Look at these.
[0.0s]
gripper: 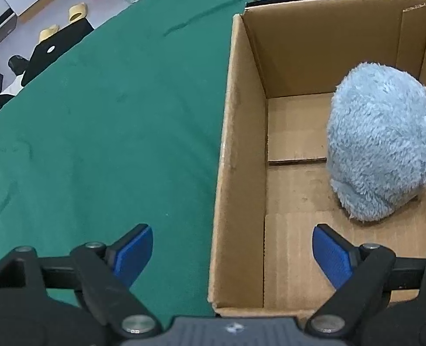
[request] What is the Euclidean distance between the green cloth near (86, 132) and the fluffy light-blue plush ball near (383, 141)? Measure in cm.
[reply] Around 34.4 cm.
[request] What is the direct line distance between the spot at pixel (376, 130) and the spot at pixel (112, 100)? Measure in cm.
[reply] Around 33.1 cm.
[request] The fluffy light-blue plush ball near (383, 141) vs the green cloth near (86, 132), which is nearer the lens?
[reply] The fluffy light-blue plush ball.
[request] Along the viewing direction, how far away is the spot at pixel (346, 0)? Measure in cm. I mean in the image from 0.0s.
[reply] Around 18.7 cm.
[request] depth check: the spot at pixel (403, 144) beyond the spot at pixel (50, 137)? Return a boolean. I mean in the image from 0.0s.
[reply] False
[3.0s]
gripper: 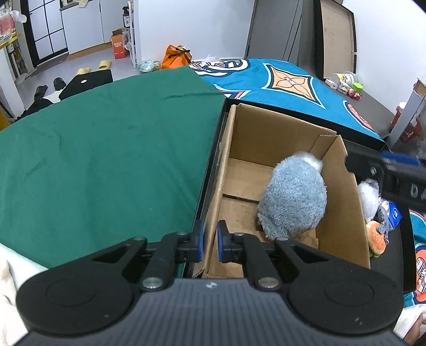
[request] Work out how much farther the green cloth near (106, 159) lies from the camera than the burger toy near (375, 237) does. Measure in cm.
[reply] Around 9.6 cm.
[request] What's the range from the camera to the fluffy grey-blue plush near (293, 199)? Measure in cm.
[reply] Around 18.7 cm.
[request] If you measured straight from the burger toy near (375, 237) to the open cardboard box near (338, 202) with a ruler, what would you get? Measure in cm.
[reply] Around 11.2 cm.
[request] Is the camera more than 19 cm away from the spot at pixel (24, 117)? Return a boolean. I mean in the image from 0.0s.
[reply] True
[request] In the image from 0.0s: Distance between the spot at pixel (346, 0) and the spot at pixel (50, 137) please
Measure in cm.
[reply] Around 40.0 cm.
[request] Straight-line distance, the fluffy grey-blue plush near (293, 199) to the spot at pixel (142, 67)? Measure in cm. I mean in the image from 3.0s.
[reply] Around 133.2 cm.
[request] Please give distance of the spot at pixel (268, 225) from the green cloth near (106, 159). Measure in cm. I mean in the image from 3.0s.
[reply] Around 27.4 cm.
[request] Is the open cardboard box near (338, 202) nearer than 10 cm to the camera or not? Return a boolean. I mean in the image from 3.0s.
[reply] False
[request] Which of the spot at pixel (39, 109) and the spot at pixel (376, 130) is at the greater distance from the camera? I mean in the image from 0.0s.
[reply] The spot at pixel (39, 109).
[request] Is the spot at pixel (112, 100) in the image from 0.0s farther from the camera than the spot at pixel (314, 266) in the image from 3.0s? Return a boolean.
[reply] True
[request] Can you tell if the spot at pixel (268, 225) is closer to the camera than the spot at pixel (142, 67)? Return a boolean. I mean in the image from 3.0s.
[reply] True
